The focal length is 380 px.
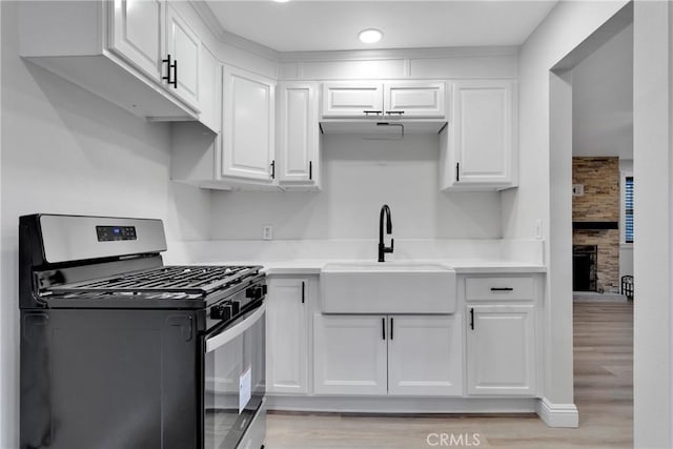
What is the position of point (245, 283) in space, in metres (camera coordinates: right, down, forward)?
(-0.38, 0.25, 1.58)

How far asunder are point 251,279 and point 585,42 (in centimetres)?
200

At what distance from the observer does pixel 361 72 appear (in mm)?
2650

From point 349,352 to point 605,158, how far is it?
6.92 meters

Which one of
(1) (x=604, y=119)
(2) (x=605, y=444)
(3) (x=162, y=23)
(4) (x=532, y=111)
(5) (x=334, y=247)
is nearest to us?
(3) (x=162, y=23)

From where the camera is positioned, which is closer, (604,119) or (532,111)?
(532,111)

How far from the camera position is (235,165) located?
2420 mm

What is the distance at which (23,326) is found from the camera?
3.85ft

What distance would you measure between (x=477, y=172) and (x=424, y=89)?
0.68 meters

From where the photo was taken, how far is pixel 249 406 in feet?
5.36

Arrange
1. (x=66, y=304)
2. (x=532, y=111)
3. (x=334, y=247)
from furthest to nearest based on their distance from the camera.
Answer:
(x=334, y=247) → (x=532, y=111) → (x=66, y=304)

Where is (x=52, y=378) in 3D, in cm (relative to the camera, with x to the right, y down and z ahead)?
(-87, 47, 115)

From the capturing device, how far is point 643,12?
1364mm

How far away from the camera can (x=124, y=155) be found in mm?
1863

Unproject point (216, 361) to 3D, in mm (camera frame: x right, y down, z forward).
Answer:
(-393, 447, 1229)

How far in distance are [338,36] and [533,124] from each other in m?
1.37

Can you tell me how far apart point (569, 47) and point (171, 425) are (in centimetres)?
246

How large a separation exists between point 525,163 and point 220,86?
2036mm

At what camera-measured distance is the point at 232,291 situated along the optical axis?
55.1 inches

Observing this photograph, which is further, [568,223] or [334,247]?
[334,247]

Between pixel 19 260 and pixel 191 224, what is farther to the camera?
pixel 191 224

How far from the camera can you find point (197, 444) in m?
1.10

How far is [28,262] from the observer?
1.20 meters
